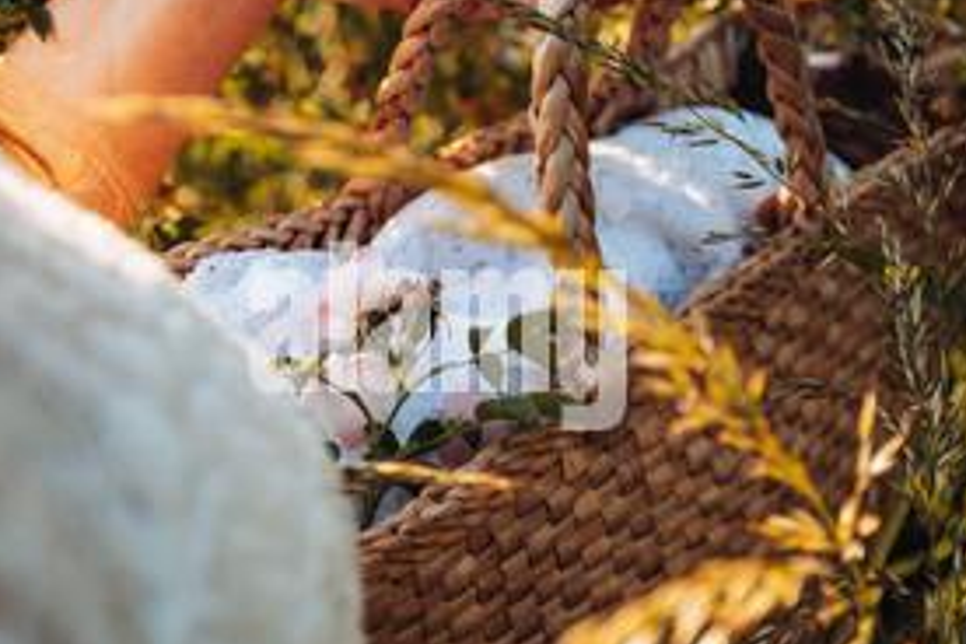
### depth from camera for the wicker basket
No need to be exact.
96 cm

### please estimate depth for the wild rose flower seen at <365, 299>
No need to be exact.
101 cm

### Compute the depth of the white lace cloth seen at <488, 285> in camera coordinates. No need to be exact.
102 cm

